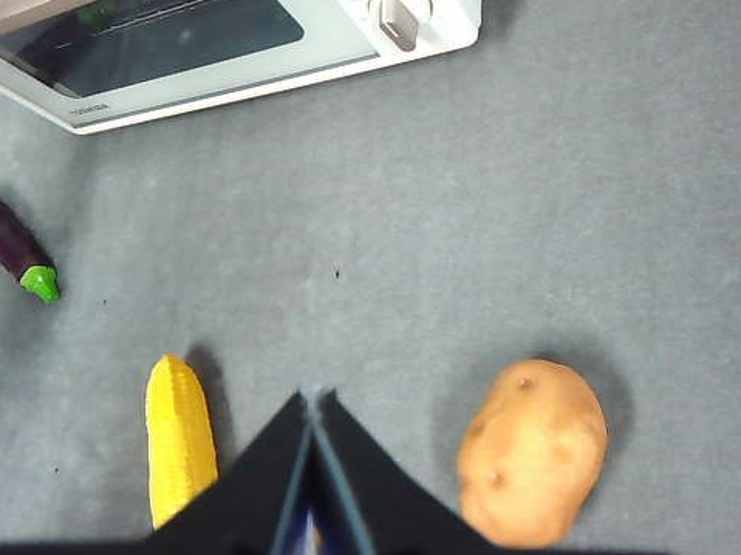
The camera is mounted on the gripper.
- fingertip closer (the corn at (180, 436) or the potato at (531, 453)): the potato
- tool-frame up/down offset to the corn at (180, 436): 19.1 cm down
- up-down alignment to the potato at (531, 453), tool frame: 12.4 cm down
